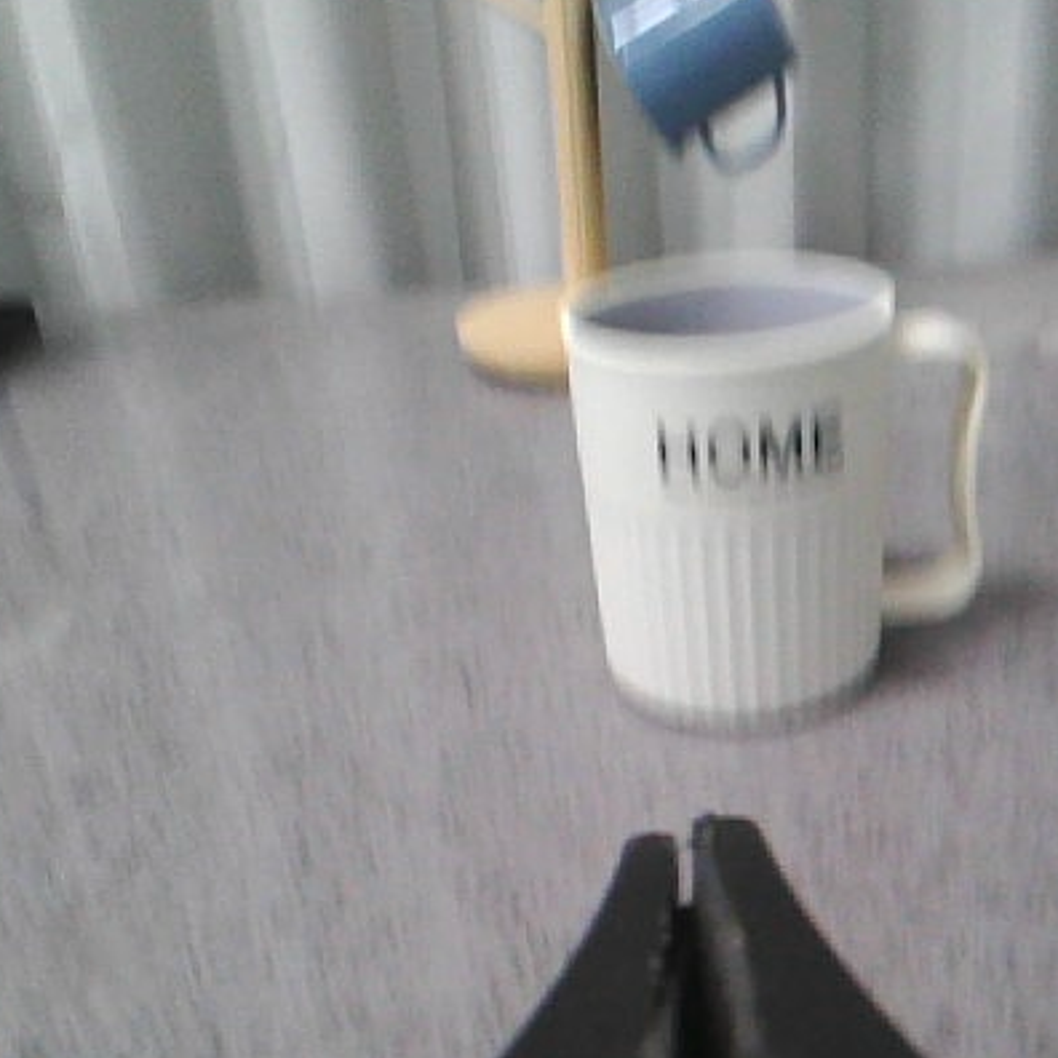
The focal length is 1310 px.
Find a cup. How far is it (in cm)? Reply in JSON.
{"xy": [730, 375], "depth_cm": 29.6}
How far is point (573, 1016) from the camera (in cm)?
8.3
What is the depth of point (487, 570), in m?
0.43
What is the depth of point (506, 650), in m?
0.38
